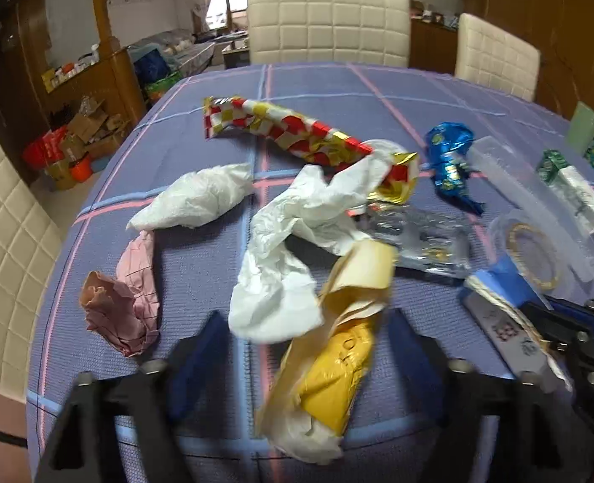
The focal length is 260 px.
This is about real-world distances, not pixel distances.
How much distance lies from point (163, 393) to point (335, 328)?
65 millimetres

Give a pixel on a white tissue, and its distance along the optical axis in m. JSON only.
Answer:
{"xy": [282, 266], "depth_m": 0.113}

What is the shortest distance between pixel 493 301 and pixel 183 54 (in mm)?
4461

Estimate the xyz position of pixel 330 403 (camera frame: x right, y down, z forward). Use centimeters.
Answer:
(1.1, 5.7, 7.9)

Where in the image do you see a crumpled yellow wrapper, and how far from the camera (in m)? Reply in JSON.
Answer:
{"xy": [337, 371], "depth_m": 0.083}

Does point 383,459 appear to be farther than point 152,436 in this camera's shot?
Yes

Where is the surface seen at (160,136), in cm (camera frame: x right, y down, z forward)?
(-15.7, -12.1, 25.2)

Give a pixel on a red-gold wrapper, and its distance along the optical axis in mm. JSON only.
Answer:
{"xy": [282, 127], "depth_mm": 181}

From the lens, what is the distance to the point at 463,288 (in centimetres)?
12.1

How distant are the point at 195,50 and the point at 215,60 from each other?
439 millimetres

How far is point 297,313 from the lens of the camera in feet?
0.31

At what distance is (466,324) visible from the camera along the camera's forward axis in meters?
0.11

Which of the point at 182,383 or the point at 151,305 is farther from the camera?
the point at 151,305

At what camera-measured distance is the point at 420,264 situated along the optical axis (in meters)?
0.13

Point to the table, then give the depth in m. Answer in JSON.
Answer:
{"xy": [391, 89], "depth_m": 0.315}

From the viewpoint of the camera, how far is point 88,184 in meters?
1.57

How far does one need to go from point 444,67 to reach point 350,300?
87.4cm

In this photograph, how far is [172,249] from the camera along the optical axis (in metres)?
0.15

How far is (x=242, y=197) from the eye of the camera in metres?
0.16

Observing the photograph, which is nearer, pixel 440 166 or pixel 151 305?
pixel 151 305

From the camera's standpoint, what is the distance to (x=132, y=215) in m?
0.17
